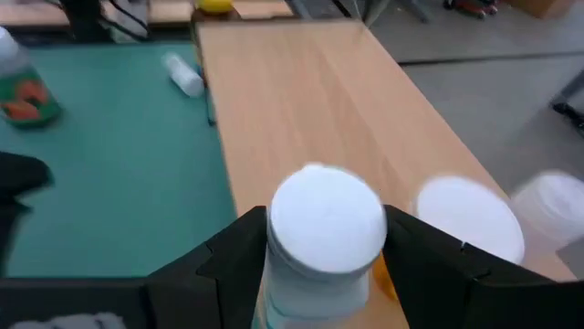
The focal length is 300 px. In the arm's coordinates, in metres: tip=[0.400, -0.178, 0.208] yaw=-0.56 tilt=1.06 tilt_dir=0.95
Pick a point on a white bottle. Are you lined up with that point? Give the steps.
White bottle: pixel (327, 227)
Going straight down, the gripper lands at: (321, 217)
Gap right in the picture ≈ -0.002 m
Gap up in the picture ≈ -0.010 m
Picture right, in the arm's axes = (cos(yaw), sin(yaw)) = (cos(-0.56), sin(-0.56)) = (0.847, -0.531)
Picture up, in the arm's axes = (-sin(yaw), cos(yaw)) = (0.531, 0.847)
Move = gap right · picture right + gap up · picture up = -0.002 · (0.847, -0.531) + (-0.010) · (0.531, 0.847) = (-0.007, -0.007) m
Goal = tip + move = (0.400, -0.178) + (-0.007, -0.007) = (0.393, -0.185) m
Length of the move = √((-0.007)² + (-0.007)²) = 0.010 m
Lined up (within 0.02 m)? 0.010 < 0.02, so yes
